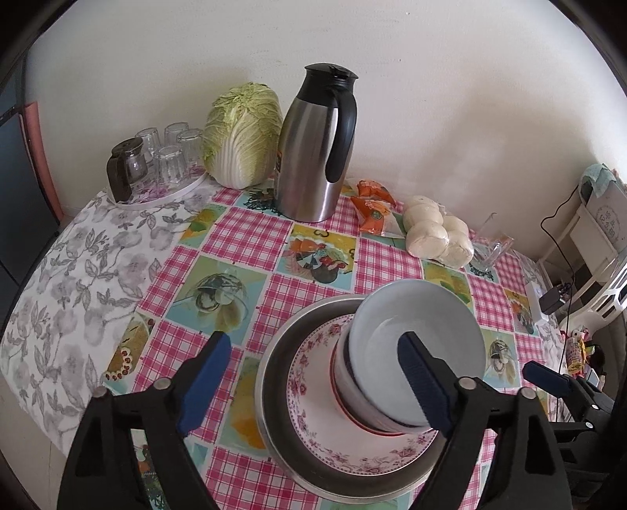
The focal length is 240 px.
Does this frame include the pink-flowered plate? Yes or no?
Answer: Yes.
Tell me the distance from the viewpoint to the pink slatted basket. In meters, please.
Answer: There isn't a pink slatted basket in this view.
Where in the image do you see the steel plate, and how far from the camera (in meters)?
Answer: (274, 353), 0.218m
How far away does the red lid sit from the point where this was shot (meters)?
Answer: The camera can't see the red lid from here.
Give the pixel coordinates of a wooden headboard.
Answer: No wooden headboard in view, so I can't say.
